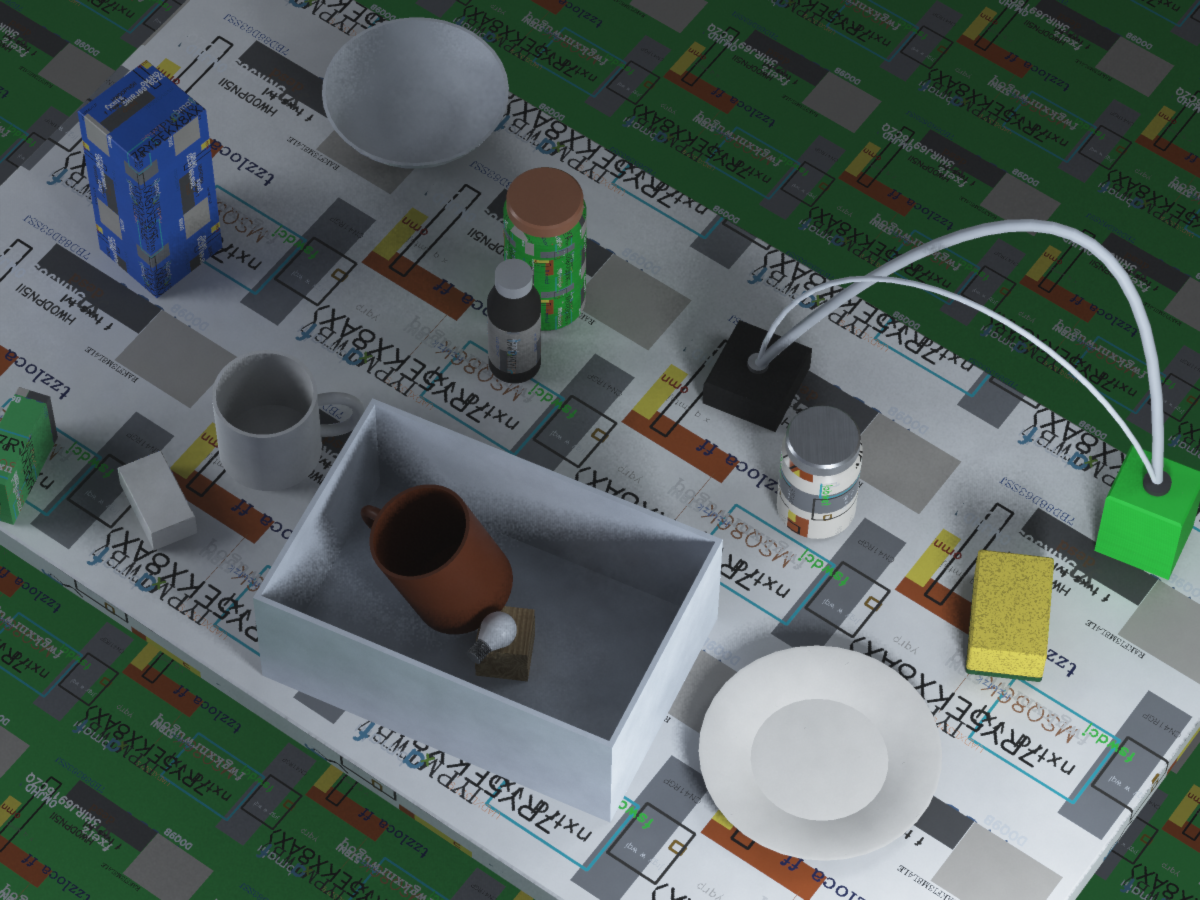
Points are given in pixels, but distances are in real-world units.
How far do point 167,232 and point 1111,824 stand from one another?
89.9 centimetres

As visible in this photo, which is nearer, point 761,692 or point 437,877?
point 761,692

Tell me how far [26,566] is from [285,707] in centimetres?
115.4

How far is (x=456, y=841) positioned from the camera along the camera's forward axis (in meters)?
3.114

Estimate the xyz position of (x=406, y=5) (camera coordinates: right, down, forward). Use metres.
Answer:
(-0.222, -0.510, 4.658)

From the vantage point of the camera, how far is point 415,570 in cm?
317.4

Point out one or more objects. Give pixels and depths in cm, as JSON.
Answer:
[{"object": "bowl", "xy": [415, 92], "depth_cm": 347.4}, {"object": "box", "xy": [157, 500], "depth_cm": 322.6}]

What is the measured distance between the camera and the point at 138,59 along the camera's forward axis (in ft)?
11.468

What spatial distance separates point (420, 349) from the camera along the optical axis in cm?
333.7

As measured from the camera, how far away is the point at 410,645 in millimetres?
3183

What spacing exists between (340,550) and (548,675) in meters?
0.201

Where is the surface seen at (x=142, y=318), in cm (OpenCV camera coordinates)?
(-37.8, -10.9, 335.1)

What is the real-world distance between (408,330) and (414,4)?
4.515ft

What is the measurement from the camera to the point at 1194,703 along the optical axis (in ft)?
10.384

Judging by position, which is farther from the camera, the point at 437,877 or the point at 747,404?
the point at 437,877

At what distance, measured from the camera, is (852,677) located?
3161mm

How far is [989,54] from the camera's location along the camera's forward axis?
4628 millimetres
